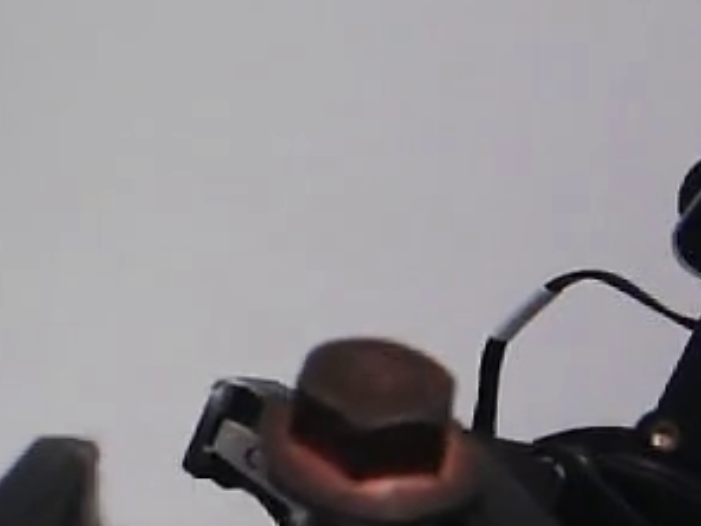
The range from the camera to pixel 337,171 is 61 centimeters.
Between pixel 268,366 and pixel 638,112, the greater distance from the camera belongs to pixel 268,366.
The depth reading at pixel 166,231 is 64 centimeters.
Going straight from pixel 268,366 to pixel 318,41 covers 19 centimeters.
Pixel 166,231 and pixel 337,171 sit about 11 centimeters from each other.
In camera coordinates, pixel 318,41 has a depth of 58 centimeters.
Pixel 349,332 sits 64 centimeters from the camera.
